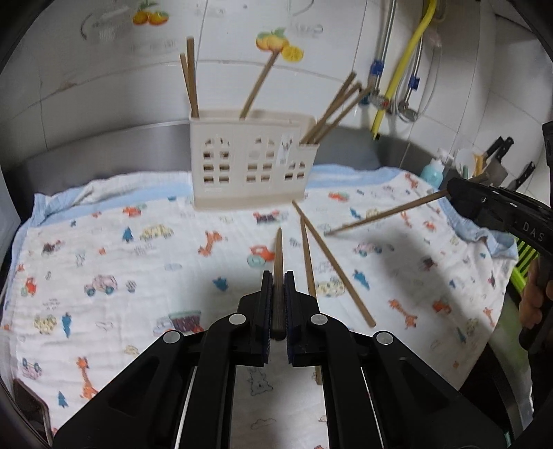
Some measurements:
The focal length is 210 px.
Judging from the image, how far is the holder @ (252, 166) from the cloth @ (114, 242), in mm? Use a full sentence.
The actual distance between the holder @ (252, 166) and the cloth @ (114, 242) is close to 228 millimeters.
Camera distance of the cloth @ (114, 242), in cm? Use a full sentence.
The cloth @ (114, 242) sits 23.1 centimeters from the camera.
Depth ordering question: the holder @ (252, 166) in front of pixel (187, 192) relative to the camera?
Yes.
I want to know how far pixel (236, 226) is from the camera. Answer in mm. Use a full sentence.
Pixel (236, 226) lies at roughly 300 millimeters from the camera.
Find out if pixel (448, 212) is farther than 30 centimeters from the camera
Yes.
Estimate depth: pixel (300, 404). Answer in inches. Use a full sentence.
The camera is separated from pixel (300, 404) by 5.4 inches.
